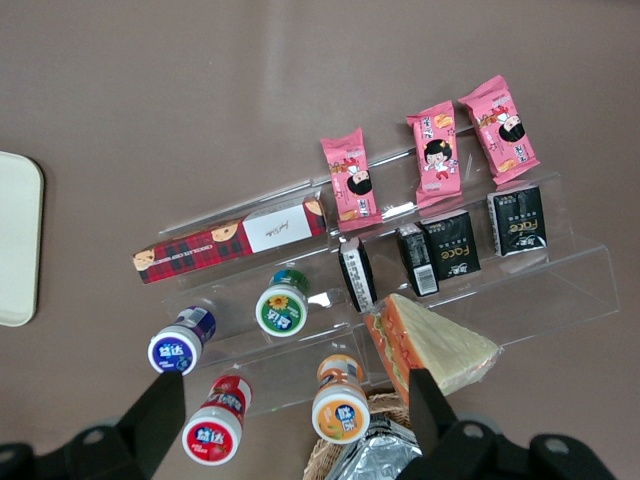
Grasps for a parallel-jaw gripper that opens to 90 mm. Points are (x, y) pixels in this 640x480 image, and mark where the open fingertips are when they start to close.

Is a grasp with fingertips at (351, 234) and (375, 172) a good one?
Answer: No

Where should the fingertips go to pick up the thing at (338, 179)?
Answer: [[320, 168], [378, 183]]

